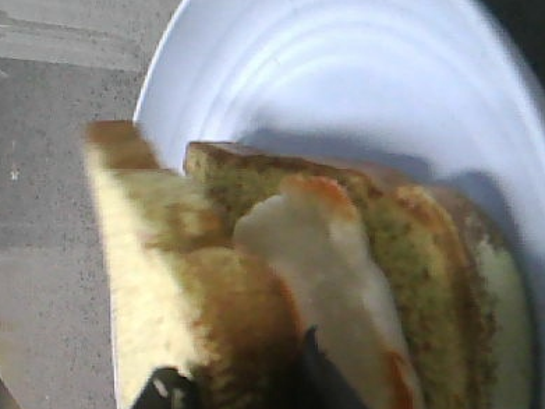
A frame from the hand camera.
**Question:** How much further from the camera does the spot at (59, 309) appear to be than the spot at (417, 395), in mm?
**Answer:** 323mm

**Question:** How much further from the camera does the spot at (62, 59) appear to be than the spot at (378, 2), in mm?
**Answer:** 295mm

**Question:** How much further from the camera does the spot at (68, 43) appear to be than the spot at (154, 217), in mm?
**Answer:** 326mm

**Question:** From the camera, how far is the spot at (197, 159), in mm?
**Answer:** 231mm

